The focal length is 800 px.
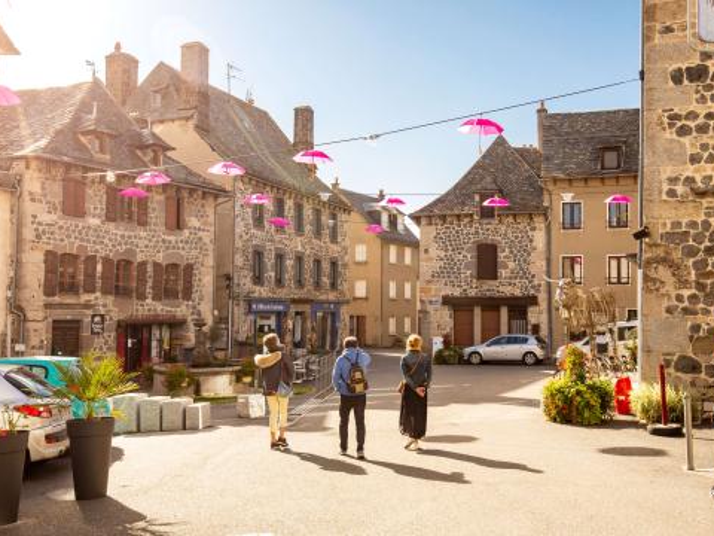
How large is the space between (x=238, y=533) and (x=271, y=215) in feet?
106

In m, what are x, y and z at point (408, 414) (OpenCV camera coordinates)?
(0.74, 2.12, 11.61)

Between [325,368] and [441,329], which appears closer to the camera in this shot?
[325,368]

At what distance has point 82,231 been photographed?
2762 centimetres

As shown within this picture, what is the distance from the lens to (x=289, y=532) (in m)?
6.94

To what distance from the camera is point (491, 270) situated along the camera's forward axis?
37.9 m

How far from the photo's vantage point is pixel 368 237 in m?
52.4

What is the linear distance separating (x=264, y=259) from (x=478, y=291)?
33.6ft

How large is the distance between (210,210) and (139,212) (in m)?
3.79

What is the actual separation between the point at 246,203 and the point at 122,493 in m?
27.8

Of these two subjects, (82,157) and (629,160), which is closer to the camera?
(82,157)

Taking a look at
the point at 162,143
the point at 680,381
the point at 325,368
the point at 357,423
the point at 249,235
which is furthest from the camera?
the point at 249,235

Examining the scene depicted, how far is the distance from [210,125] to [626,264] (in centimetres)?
1956

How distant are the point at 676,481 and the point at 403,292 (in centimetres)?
4566

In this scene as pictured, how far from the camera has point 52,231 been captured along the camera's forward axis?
26536mm

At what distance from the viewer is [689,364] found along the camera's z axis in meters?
13.0

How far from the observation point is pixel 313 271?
143 ft

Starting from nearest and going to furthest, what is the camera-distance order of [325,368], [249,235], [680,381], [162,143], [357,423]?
[357,423], [680,381], [325,368], [162,143], [249,235]

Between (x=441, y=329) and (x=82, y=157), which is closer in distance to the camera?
(x=82, y=157)

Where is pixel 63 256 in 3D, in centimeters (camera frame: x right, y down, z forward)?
(-965, -37, 2703)

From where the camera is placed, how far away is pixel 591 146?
35117mm

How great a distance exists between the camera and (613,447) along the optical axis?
11173 millimetres

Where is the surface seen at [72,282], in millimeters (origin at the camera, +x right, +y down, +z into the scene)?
(-9444, 470, 27251)
